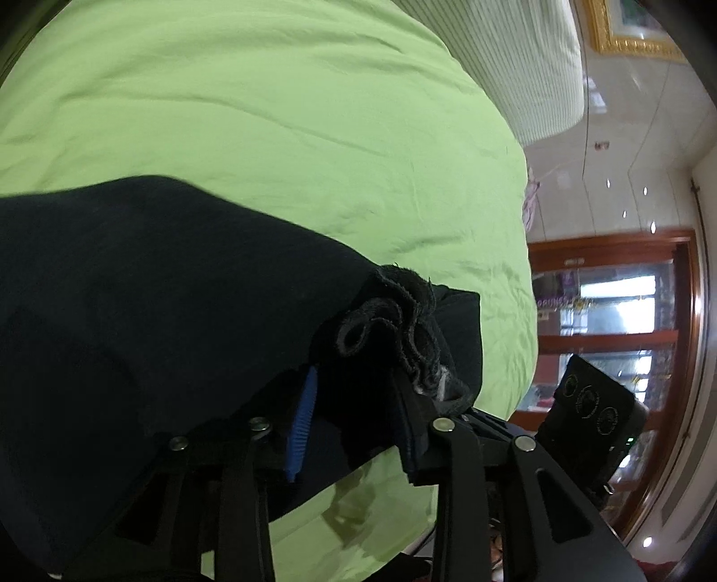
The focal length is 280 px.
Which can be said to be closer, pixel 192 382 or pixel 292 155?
pixel 192 382

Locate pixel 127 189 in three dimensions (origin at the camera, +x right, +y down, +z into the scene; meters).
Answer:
(-0.087, -0.042, 0.075)

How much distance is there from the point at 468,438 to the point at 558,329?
3.11m

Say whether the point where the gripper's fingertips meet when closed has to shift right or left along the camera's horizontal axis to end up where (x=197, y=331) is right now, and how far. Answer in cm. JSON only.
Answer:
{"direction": "left", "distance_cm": 5.9}

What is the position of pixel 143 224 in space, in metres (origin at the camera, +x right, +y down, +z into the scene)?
(-0.080, -0.029, 0.082)

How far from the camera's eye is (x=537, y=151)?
1.25m

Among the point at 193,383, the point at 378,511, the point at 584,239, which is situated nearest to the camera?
the point at 193,383

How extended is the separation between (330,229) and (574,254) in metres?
2.49

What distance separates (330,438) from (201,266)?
99mm

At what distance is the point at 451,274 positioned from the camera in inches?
10.45

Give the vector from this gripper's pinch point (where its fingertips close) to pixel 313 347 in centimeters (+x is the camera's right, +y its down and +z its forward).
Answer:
(-1.7, -1.4, -0.9)

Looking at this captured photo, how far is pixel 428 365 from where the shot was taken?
107mm

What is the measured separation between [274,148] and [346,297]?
0.292 feet

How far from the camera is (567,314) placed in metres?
2.23

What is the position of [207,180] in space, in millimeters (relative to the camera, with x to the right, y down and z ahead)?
(-67, -55, 108)

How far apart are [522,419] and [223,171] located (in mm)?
2771

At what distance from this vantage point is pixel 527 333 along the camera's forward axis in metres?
0.60

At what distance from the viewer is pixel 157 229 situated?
8.6cm

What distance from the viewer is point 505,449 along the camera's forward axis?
0.07 metres

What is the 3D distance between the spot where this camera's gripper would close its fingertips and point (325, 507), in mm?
111

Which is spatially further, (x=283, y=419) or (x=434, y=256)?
(x=434, y=256)

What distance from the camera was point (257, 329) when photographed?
0.11 m

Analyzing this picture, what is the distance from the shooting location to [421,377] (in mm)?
105

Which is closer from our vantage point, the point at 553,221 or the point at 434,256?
the point at 434,256

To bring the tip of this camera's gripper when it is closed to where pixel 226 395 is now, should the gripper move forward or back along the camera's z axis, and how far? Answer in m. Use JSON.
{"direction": "back", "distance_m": 0.030}

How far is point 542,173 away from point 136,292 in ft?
6.86

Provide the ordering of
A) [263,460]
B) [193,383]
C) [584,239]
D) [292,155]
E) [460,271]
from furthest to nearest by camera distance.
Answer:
1. [584,239]
2. [460,271]
3. [292,155]
4. [193,383]
5. [263,460]
